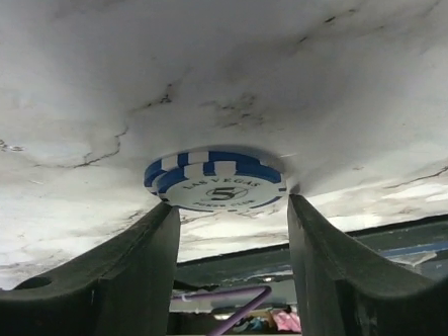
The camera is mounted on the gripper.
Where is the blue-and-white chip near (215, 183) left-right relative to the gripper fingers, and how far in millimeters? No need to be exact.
left 4 millimeters
